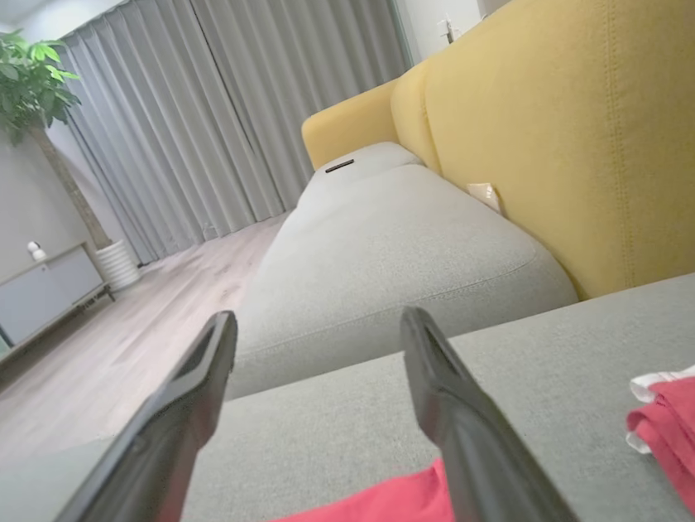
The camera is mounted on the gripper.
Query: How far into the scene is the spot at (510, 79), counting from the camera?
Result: 26.2 inches.
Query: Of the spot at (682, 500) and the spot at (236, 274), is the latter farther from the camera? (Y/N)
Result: Y.
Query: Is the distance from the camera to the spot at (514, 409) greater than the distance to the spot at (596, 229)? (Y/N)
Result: N.
